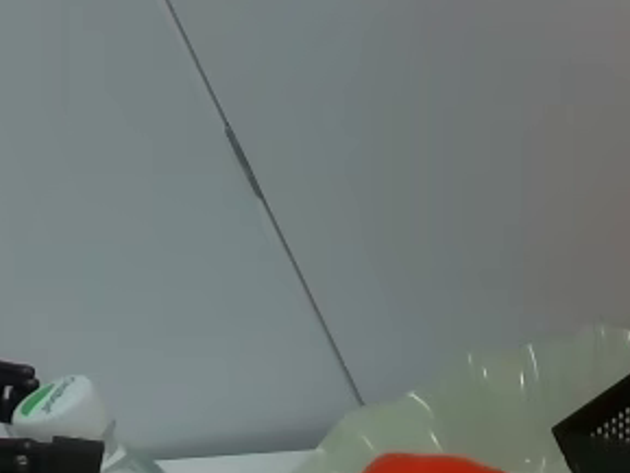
Ranking the surface at <421, 101> and the surface at <140, 214> by distance from the camera, which comes out farther?
surface at <140, 214>
Give me the depth of the surface at <622, 22>. Give it in inches. Number only.
24.0
What's the distance to the surface at <461, 179> from the camera position? Give it in inches. Number only.
27.8
What's the depth of the surface at <432, 57> in this frame? Give it in inches. Number only.
26.8
What depth would a depth sensor at the camera report for the surface at <578, 55>? Give it in inches. Number only.
24.8
Give me the depth of the surface at <519, 395>. Give it in inches. Number only.
26.7
Now find how far the surface at <432, 57> is from the surface at <140, 214>. Give it in inches. Number only.
11.1
